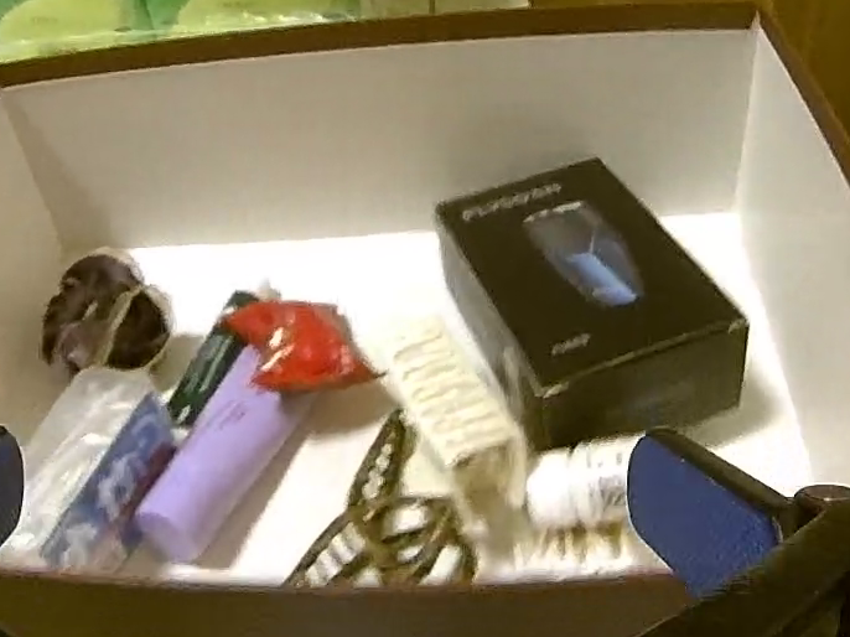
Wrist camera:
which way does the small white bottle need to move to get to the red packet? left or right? left
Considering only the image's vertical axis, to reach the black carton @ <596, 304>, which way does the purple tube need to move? up
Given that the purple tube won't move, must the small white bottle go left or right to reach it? left
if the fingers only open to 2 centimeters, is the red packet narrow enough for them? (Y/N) N
